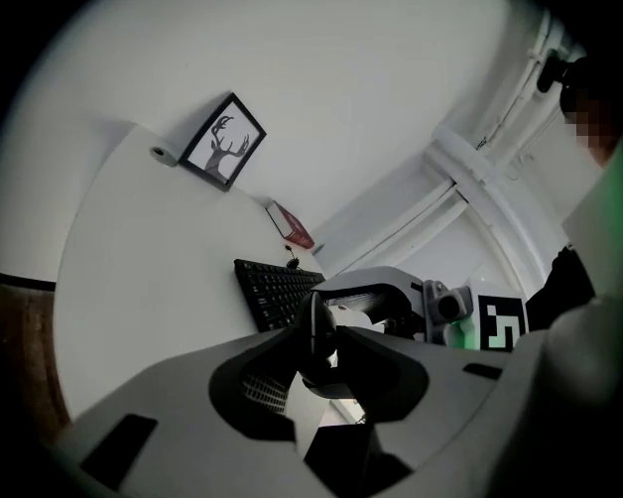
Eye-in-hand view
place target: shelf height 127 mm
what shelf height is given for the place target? 127 mm
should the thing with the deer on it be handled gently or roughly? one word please gently
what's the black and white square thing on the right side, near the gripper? it's a printed square marker with a blocky pattern.
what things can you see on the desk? framed picture, red book, black keyboard
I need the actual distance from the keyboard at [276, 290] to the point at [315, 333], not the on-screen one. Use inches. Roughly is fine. 7
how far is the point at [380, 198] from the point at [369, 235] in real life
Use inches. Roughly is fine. 14
